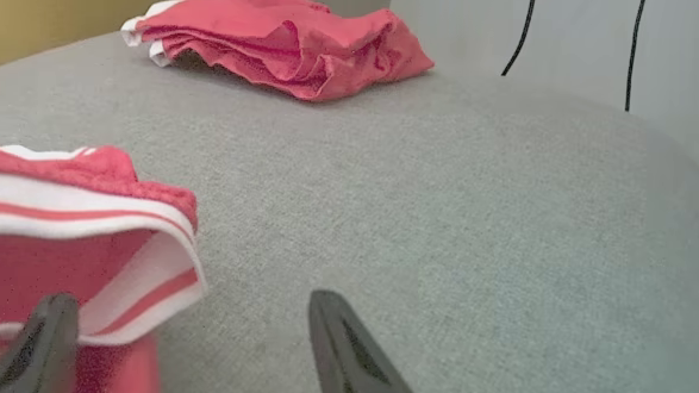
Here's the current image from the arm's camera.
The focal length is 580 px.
Which has the larger depth value, the surface at (293, 195) or the surface at (455, 369)? Reply in plain English.
I think the surface at (293, 195).
What distance separates the surface at (274, 149) from the camera (centimeters)? Reply in plain English.
The camera is 29.7 centimetres from the surface at (274, 149).
For the surface at (557, 313) and the surface at (306, 122), whose distance to the camera is larger? Reply in plain English.
It's the surface at (306, 122).
Does the gap between the lens and the surface at (167, 50) exceed 70 centimetres?
No.
What is the direct line distance between the surface at (167, 50) and the surface at (306, 122) (centimeters)? Reply in plain English.
About 12.0 centimetres.
I'd like the distance from the camera to the surface at (331, 22). I need it in centimeters. Reply in plain English.
39.4 centimetres or so.
